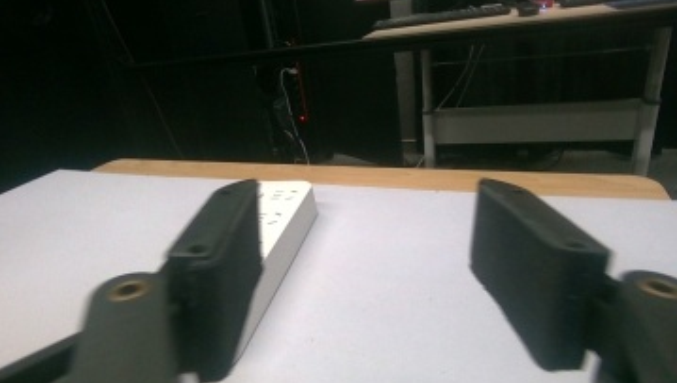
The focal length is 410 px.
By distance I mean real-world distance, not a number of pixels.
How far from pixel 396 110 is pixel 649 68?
3.248 ft

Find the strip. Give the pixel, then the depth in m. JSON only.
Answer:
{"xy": [289, 212], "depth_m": 0.348}

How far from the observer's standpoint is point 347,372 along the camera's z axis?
0.230m

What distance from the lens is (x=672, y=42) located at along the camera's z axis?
76.30 inches

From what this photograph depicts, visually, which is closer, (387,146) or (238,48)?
(238,48)

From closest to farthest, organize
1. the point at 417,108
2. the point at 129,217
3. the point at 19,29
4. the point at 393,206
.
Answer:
the point at 393,206 < the point at 129,217 < the point at 19,29 < the point at 417,108

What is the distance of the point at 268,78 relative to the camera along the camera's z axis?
201.9cm

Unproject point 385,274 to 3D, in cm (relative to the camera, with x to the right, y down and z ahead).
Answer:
(3.5, 6.1, 30.7)

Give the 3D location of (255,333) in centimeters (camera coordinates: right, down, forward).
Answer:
(-5.4, 9.2, 26.6)

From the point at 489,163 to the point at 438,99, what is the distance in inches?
16.76

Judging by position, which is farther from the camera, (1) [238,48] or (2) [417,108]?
(2) [417,108]

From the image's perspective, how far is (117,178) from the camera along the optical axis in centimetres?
59.1

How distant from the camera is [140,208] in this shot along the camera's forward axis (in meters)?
0.475

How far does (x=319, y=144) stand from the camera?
233.6 centimetres

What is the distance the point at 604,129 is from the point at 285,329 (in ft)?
5.798

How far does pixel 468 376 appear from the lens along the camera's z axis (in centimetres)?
21.9

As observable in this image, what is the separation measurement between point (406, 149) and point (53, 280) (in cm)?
198.9

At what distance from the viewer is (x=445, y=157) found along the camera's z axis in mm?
2123
